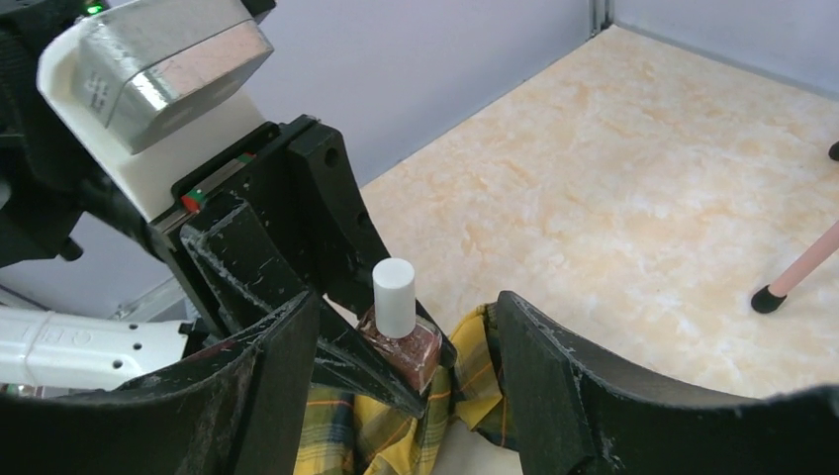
**quick one: gripper goes right, does it move away from the plaid sleeve near (362, 437)?**
Yep

**Is the white cap near (394, 294) positioned nearer to the camera than the plaid sleeve near (362, 437), or farther away from it? Answer with closer or farther.**
Closer

**To place the plaid sleeve near (362, 437) at the bottle near (400, 333), would a person move it down or up in the picture?**
Up

**To get to the plaid sleeve near (362, 437), what vertical direction in the photo does the white cap near (394, 294) need to move in?**
Down

**For the plaid sleeve near (362, 437) to reach the bottle near (400, 333), which depth direction relative to the camera is needed: farther or closer?**
Closer

